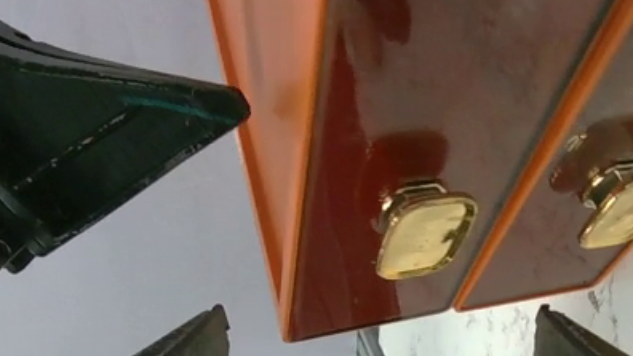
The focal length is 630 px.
Along the line the hand is pointing, how far ahead of the fingertips does the gold knob seen at column 425, row 217 lie? Answer: 3.8 cm
I need to center on the gold knob seen at column 425, row 217. Shift left or right? Answer: right
Estimate how far the orange box seen at column 411, row 0 sits to the left or right of the gripper tips. Answer: 0.7 cm right
